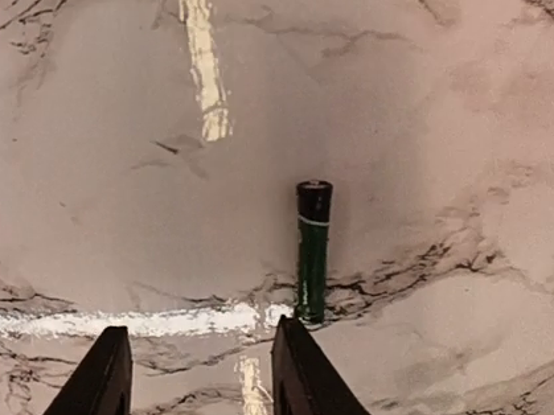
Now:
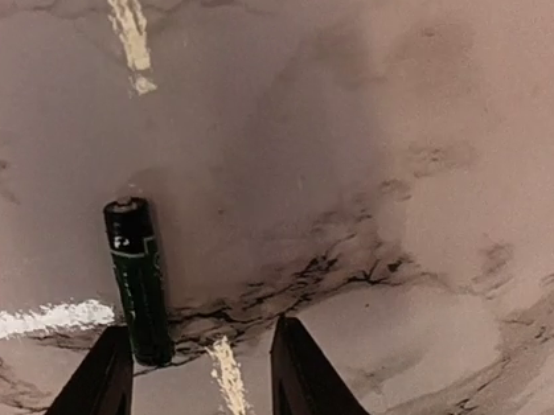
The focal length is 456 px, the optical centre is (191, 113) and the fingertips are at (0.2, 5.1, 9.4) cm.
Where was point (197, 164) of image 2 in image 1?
[360, 159]
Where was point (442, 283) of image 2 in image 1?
[523, 278]
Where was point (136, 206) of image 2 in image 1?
[324, 187]
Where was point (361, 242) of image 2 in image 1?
[469, 235]
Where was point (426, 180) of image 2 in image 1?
[520, 191]
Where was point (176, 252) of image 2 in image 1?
[334, 230]
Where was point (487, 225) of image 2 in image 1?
out of view
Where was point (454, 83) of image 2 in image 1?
[546, 117]
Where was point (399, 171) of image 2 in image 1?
[502, 181]
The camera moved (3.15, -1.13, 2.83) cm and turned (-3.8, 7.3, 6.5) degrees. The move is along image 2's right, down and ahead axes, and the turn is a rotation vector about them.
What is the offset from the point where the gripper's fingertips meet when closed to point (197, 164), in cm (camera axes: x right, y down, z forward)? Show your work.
Same point in image 1: (360, 159)
Lens distortion: too large to triangulate
Estimated depth ≈ 10.2 cm
Right of the camera = (x − centre x) × depth / focal length = (197 − 191) × 10.2 / 456 = 0.1 cm
Down from the camera = (y − centre y) × depth / focal length = (164 − 113) × 10.2 / 456 = 1.1 cm
From the fingertips = (right, down, depth) − fingertips = (0.1, 1.1, 10.2) − (0.2, 5.1, 9.4) = (-0.1, -4.0, 0.8) cm
Between the fingers? no
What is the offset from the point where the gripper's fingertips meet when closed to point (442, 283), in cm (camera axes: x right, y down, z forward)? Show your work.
Same point in image 1: (523, 278)
Lens distortion: too large to triangulate
Estimated depth ≈ 10.5 cm
Right of the camera ≈ 6.8 cm
Down from the camera ≈ 4.6 cm
From the fingertips = (right, down, depth) − fingertips = (6.8, 4.6, 10.5) − (0.2, 5.1, 9.4) = (6.6, -0.5, 1.1) cm
Between the fingers? no
